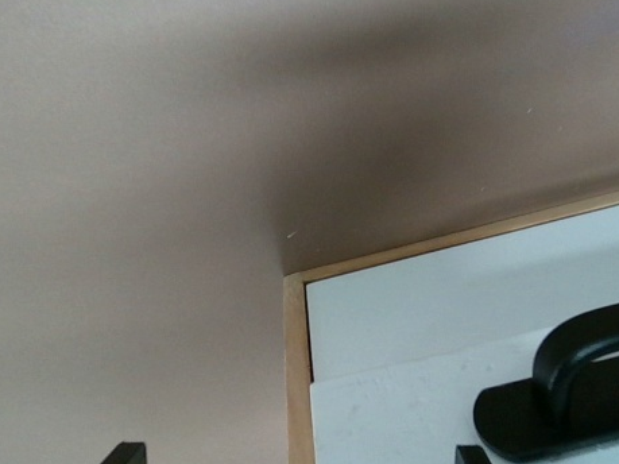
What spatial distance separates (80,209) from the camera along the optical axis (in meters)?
0.282

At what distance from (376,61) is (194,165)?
10.5 centimetres

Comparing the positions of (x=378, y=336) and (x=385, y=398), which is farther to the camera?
(x=378, y=336)

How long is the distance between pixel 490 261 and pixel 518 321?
0.051 metres

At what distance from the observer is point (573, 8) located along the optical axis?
0.821 feet

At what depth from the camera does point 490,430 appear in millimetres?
170

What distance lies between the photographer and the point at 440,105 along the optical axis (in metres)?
0.268

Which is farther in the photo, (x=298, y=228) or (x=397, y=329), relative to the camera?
(x=298, y=228)

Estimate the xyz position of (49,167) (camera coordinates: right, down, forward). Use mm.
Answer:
(-131, -32, 270)

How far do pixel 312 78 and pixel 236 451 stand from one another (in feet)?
0.888

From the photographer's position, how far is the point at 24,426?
35.2 centimetres

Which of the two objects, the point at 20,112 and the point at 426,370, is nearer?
the point at 426,370

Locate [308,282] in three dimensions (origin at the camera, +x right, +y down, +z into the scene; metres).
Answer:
(-0.001, 0.030, 0.306)

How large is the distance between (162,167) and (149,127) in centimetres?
2.2

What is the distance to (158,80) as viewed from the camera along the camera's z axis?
0.833ft

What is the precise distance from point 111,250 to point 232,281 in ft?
0.226

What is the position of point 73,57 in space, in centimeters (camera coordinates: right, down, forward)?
(-10.7, -7.9, 24.6)

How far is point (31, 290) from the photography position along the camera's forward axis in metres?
0.302

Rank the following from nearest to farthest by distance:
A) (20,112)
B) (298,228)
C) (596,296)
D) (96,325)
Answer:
(596,296)
(20,112)
(298,228)
(96,325)

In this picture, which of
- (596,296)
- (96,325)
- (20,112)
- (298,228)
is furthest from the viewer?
(96,325)

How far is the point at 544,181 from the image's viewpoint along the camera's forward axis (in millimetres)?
293

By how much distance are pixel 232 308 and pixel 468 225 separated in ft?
0.491

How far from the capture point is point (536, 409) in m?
0.170
